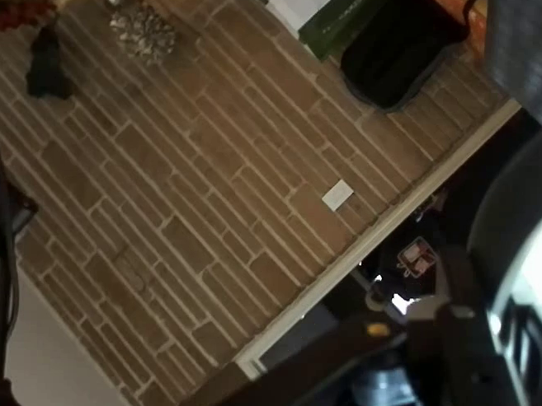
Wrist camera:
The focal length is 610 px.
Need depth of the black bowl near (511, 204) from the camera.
0.14 m.

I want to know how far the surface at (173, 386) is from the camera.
2.96 m.

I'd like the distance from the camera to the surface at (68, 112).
3.00 m.

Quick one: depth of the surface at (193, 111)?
2.83 m.

